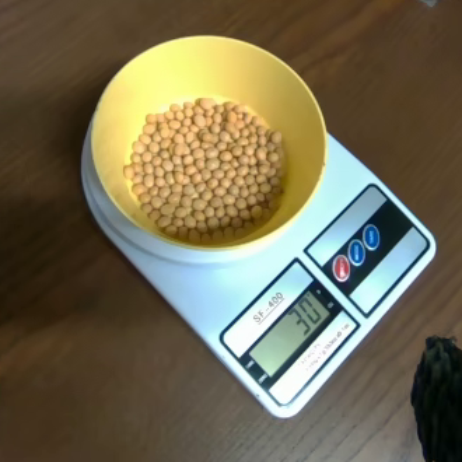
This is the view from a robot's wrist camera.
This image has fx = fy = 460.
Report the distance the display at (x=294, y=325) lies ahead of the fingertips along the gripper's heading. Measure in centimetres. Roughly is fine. Around 14 cm.
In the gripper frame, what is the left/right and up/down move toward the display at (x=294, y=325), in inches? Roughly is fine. Right by 2 in, down by 4 in.
